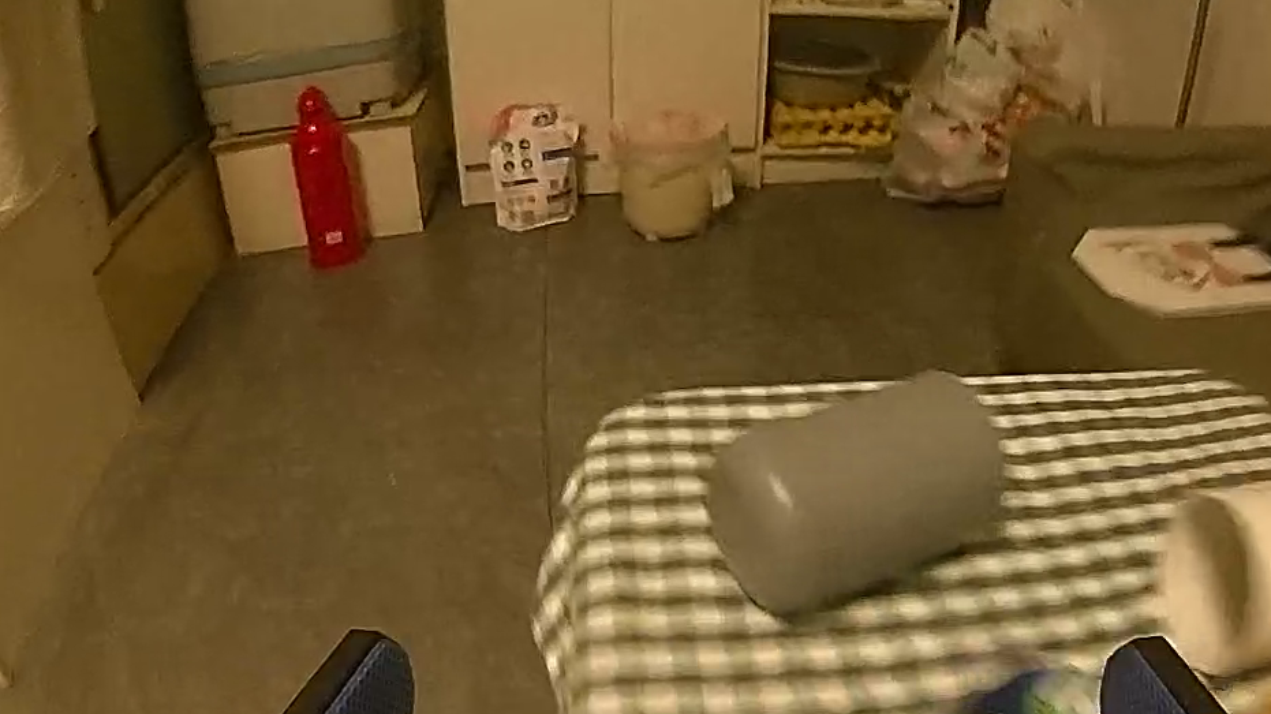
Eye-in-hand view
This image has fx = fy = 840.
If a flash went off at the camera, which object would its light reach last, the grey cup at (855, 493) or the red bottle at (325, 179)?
the red bottle

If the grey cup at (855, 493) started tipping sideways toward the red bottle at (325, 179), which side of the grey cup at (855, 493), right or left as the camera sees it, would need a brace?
left

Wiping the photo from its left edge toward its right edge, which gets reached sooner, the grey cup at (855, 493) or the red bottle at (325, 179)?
the red bottle

